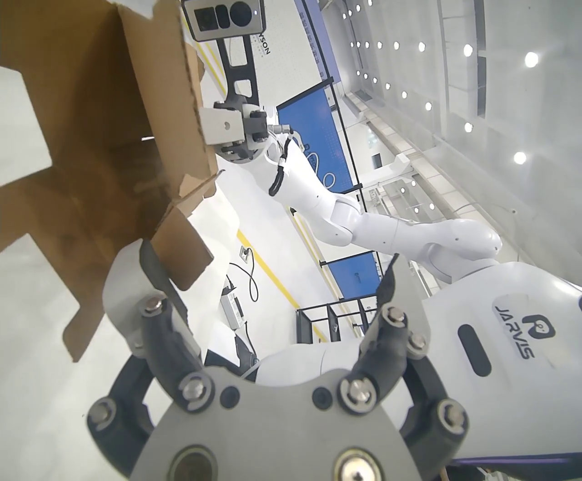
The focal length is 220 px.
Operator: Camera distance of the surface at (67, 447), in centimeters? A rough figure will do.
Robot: About 20 centimeters
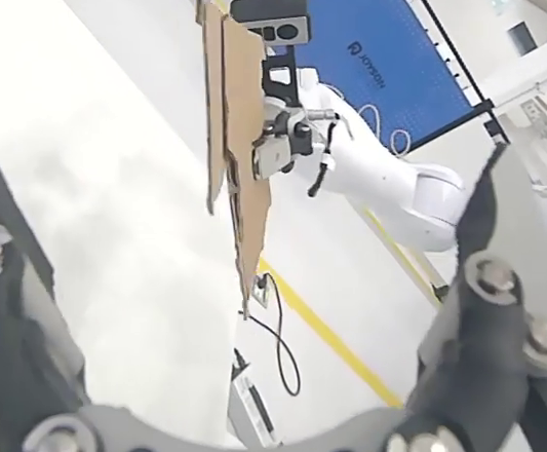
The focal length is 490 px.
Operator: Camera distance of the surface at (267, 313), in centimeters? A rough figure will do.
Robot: About 207 centimeters
